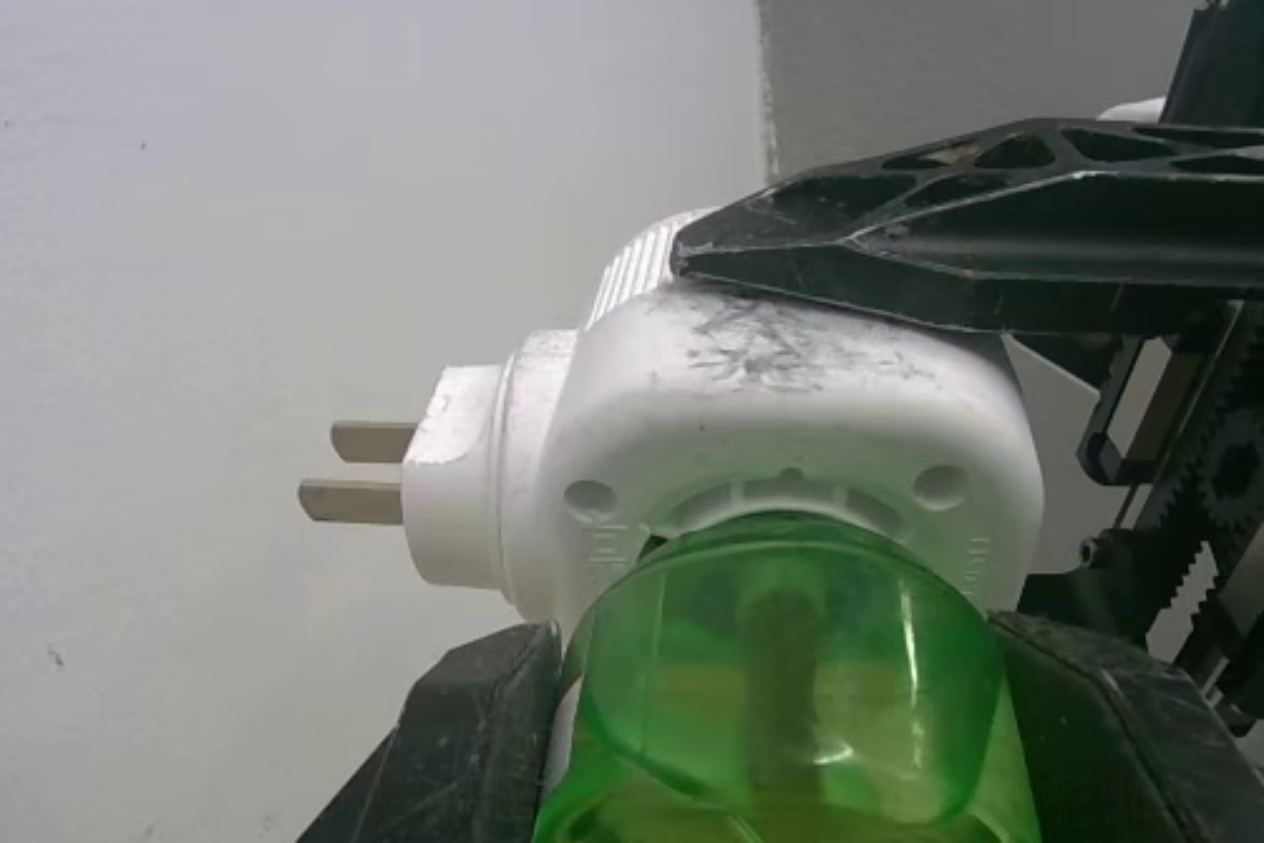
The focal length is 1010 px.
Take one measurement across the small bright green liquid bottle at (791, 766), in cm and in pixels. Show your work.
Real size ≈ 3.7 cm
Endpoints: (550, 766), (1023, 766)
Size in the image = 1023 - 550 = 473 px
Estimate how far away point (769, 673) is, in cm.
7.6
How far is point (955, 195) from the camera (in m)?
0.101
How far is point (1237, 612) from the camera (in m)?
0.120
